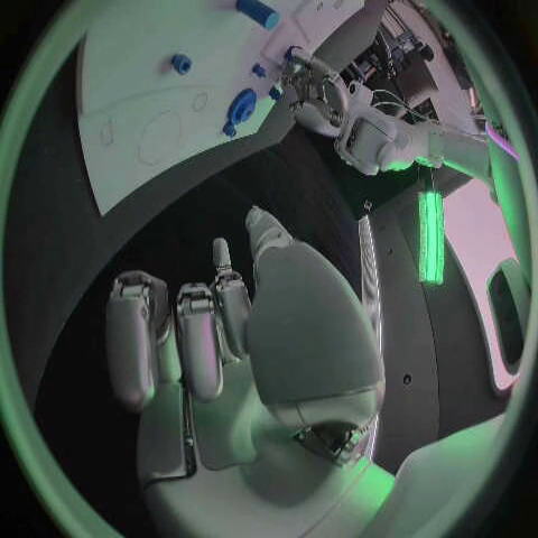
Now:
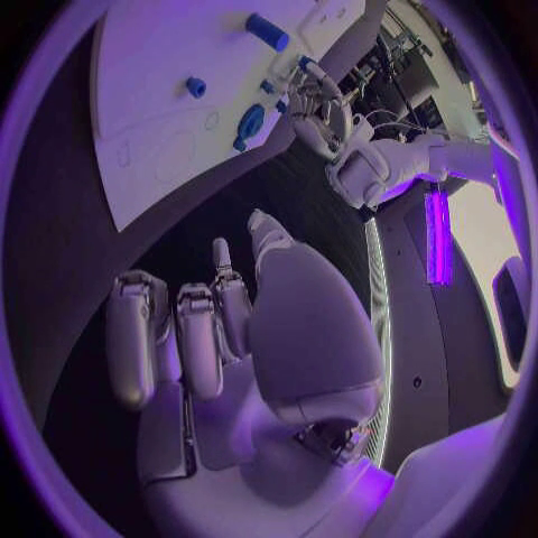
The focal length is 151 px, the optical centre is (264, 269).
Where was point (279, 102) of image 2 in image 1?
[273, 89]
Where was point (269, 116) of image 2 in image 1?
[262, 102]
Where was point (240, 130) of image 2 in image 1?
[230, 115]
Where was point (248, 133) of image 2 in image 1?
[239, 119]
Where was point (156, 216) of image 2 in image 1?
[141, 201]
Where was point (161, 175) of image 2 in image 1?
[146, 156]
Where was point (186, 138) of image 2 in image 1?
[172, 118]
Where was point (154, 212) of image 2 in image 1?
[139, 196]
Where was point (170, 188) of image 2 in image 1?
[156, 171]
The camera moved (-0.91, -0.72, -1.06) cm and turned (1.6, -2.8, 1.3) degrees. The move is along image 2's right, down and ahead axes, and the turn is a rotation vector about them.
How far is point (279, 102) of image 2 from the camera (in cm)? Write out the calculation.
Match in image 1: (273, 89)
Lens distortion: too large to triangulate
Depth ~ 24.3 cm
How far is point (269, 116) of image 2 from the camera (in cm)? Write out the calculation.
Match in image 1: (262, 102)
Lens distortion: too large to triangulate
Depth ~ 26.9 cm
